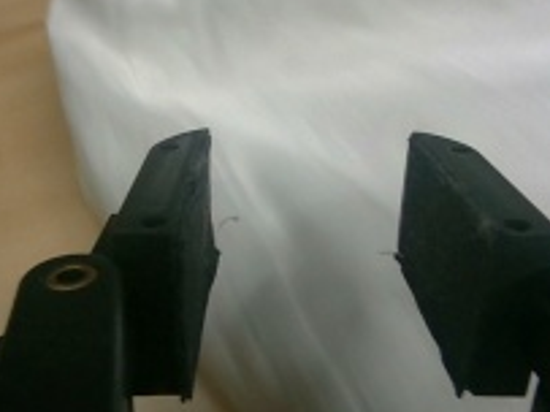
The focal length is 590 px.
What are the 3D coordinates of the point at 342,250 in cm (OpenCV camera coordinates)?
(1.9, 1.2, 16.8)

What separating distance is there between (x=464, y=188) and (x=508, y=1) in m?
0.172

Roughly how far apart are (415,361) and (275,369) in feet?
0.117

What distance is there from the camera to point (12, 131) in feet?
0.630

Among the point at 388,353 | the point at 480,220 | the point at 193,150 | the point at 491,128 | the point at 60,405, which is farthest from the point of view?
the point at 491,128

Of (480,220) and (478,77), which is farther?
(478,77)

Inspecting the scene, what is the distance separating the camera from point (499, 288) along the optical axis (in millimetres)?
78

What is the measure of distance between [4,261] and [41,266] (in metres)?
0.106

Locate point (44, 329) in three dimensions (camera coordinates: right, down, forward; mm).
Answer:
(-25, 13, 63)

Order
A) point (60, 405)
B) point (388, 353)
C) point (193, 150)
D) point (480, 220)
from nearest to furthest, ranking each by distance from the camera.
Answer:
point (60, 405)
point (480, 220)
point (193, 150)
point (388, 353)

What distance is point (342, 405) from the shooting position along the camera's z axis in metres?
0.148

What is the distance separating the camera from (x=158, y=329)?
80 mm

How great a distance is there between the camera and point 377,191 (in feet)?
0.588

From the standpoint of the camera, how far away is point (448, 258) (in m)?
0.090

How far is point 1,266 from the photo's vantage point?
0.545ft

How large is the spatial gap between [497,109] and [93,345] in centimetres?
17.2

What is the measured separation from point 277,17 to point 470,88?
0.074 metres

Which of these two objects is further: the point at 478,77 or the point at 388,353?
the point at 478,77

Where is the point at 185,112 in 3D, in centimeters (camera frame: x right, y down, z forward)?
(-3.0, -3.1, 19.2)

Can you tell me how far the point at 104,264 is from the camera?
7.4cm

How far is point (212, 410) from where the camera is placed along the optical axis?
14.7cm

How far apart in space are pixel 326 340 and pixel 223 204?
1.93 inches

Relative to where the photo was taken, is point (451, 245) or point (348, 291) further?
point (348, 291)
